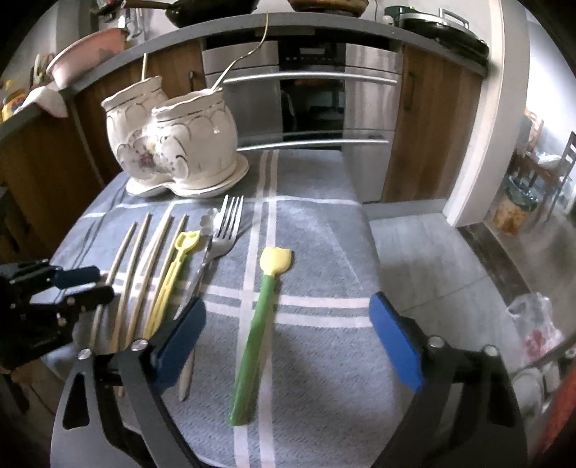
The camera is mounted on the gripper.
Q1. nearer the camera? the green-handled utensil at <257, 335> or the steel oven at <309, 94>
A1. The green-handled utensil

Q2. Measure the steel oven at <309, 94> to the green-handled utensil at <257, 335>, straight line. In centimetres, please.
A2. 61.9 cm

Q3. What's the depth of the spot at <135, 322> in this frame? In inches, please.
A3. 5.3 in

